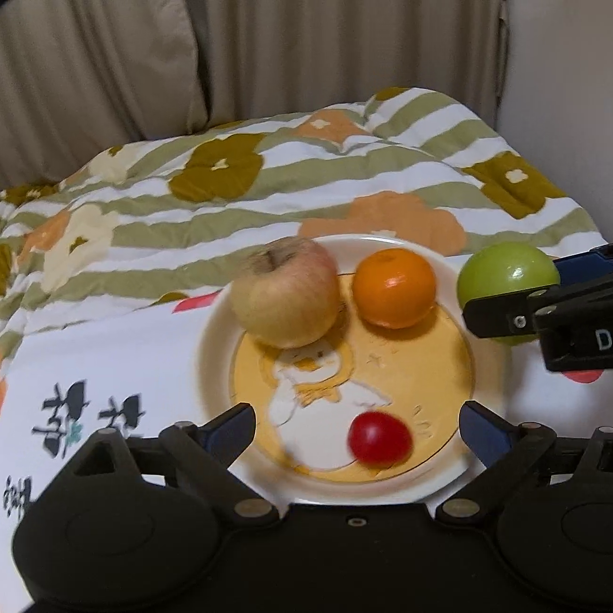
Ignoring perspective, the bigger of the pale red apple and the small red tomato at (380,437) is the pale red apple.
Since the pale red apple won't move, the small red tomato at (380,437) must go to the left in the image to meet it.
For horizontal centring in the image, the white printed cloth at (102,358) has to move to the right.
